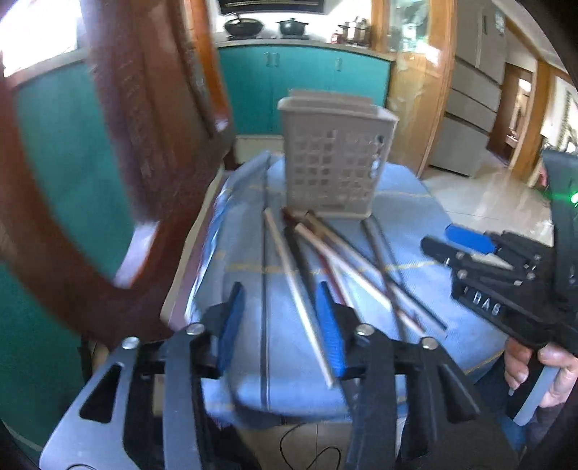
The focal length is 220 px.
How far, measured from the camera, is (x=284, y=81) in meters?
1.337

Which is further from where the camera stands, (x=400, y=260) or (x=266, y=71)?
(x=266, y=71)

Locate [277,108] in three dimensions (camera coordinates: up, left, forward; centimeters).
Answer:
(94.8, 1.4, 149.0)

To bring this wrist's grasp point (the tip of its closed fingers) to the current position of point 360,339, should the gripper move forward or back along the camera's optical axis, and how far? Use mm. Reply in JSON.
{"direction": "back", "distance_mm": 55}

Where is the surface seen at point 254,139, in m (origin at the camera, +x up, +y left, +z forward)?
(0.776, 0.203, 1.690)

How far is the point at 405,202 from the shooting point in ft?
1.410

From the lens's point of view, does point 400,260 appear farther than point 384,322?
Yes

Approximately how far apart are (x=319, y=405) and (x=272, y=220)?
0.285 metres

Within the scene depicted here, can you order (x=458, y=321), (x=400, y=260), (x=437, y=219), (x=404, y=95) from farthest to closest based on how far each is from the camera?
1. (x=404, y=95)
2. (x=437, y=219)
3. (x=400, y=260)
4. (x=458, y=321)

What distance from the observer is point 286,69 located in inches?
50.01

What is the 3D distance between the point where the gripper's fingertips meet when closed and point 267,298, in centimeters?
15.0

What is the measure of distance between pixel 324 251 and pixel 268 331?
0.496 ft

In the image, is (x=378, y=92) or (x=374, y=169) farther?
(x=378, y=92)

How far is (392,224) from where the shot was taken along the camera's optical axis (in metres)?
0.383

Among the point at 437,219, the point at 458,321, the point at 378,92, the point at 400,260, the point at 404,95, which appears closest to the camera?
the point at 458,321

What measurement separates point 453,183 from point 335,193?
1.900m

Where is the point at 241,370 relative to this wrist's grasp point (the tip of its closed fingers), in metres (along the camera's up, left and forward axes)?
(-0.113, 0.040, 0.075)

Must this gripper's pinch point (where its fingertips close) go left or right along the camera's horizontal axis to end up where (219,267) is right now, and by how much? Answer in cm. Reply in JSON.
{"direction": "left", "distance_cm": 8.4}

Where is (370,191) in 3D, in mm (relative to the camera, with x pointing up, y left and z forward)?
(67, -142, 323)

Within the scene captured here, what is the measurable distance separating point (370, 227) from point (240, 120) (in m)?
1.544

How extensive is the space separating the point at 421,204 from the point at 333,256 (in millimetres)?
281

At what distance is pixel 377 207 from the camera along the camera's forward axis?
417 millimetres

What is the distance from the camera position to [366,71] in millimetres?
1225

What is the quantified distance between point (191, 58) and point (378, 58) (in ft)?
5.219

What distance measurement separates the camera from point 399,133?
1289 mm

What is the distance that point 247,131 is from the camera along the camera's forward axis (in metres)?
1.633

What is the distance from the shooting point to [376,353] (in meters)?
0.065
